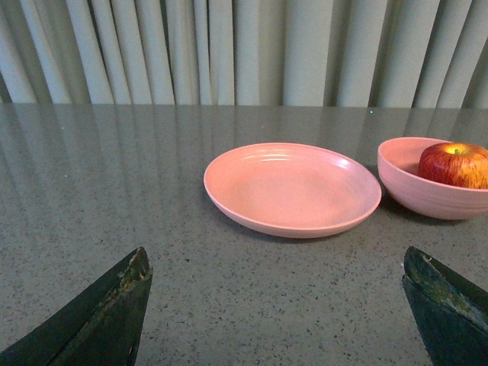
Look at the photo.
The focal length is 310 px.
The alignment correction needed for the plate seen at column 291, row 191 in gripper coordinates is 0.049 m right and 0.117 m down.
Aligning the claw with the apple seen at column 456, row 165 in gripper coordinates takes 0.208 m right and 0.065 m down.
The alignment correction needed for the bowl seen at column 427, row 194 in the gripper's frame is 0.167 m right and 0.081 m down.
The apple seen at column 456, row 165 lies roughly 0.295 m from the fingertips.
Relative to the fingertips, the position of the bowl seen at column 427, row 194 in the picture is higher.
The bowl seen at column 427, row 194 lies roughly 0.251 m from the fingertips.
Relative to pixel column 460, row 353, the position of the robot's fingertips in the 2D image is higher.
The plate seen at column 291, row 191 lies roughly 0.268 m from the fingertips.
